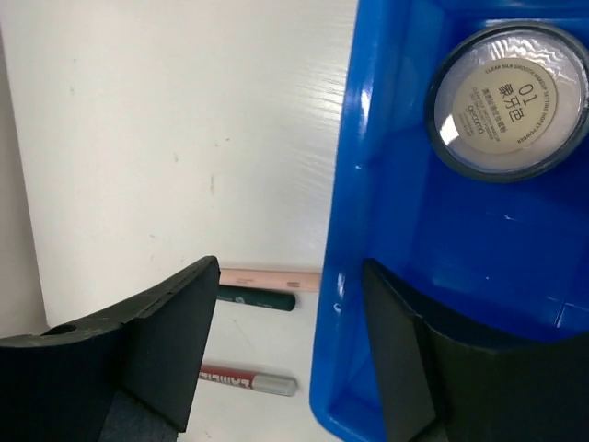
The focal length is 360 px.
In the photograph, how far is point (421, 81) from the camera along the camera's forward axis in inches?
6.08

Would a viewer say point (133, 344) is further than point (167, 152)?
No

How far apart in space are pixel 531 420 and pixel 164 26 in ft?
1.048

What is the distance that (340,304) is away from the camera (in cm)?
15.3

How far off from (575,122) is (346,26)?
0.124 meters

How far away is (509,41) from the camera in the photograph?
13.9 cm

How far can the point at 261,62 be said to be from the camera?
0.236 m

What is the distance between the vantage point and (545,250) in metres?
0.171

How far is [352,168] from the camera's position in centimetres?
13.8

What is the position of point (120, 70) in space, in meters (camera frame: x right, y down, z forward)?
(-0.163, -0.132, 0.319)

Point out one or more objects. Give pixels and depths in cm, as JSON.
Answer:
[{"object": "round compact", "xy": [511, 97], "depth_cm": 14.0}]

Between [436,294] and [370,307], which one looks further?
[436,294]

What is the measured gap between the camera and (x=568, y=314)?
17.2 centimetres

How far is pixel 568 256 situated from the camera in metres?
0.166

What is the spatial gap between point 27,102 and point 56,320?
340 millimetres

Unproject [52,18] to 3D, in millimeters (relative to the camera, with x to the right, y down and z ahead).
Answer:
(-249, -199, 356)

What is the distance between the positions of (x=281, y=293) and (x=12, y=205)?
0.473 m

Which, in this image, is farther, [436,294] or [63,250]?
[63,250]
